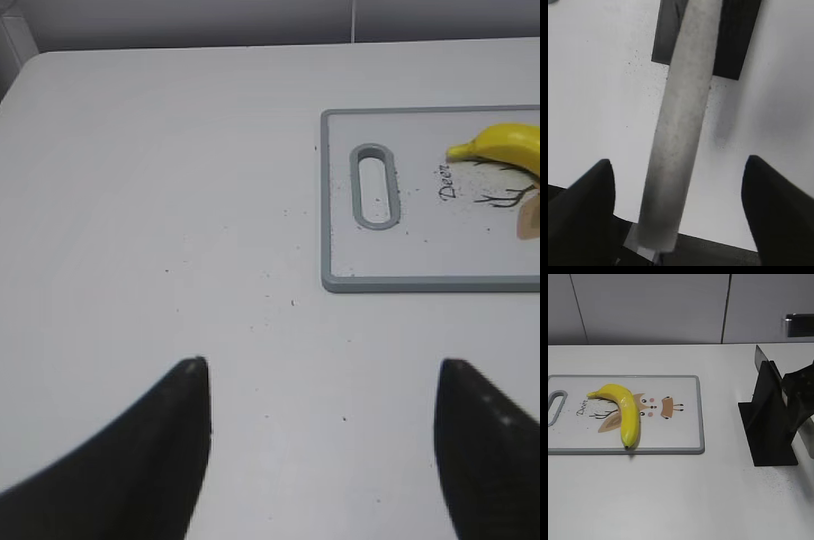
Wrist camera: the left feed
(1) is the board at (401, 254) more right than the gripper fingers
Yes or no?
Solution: yes
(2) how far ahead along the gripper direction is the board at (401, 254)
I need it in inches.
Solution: approx. 12 in
